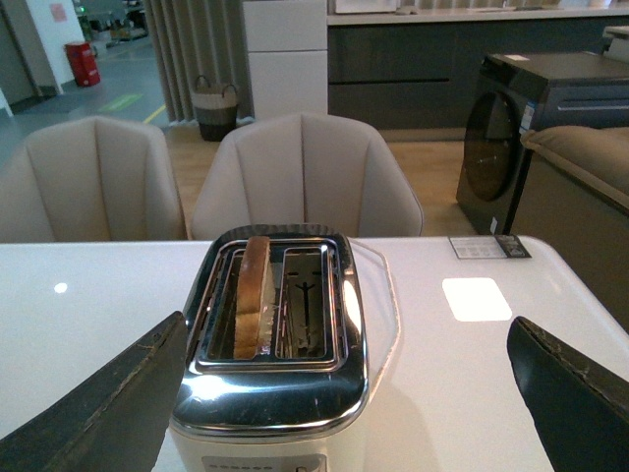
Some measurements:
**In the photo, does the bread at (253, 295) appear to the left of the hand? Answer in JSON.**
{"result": true}

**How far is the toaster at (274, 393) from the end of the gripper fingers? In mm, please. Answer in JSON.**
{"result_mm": 186}

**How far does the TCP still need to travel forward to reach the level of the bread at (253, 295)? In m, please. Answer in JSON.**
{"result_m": 0.168}

